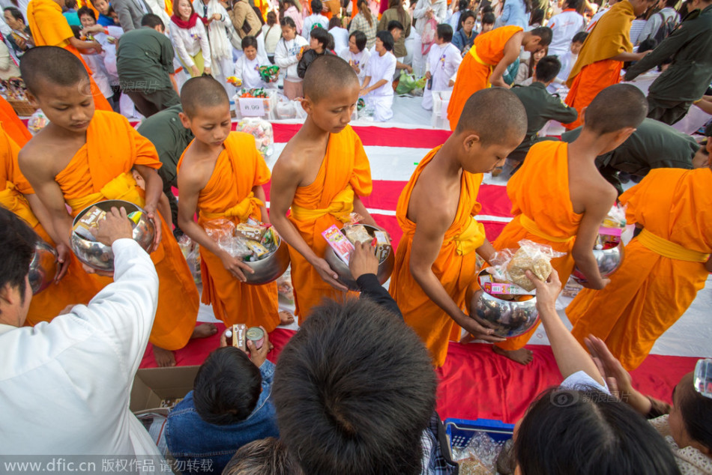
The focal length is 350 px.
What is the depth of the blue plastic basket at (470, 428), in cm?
183.4
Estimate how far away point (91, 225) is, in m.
1.838
